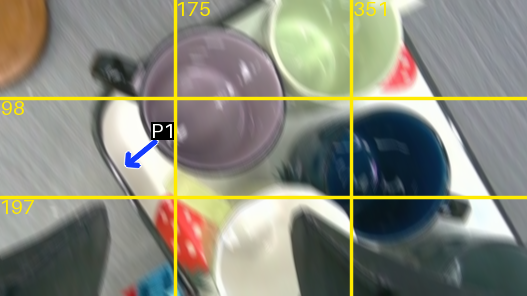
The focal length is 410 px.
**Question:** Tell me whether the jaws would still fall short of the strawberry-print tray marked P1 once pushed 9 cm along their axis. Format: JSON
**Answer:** {"value": true}

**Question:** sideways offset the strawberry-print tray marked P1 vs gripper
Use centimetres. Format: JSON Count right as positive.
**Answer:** {"right_cm": -5.9}

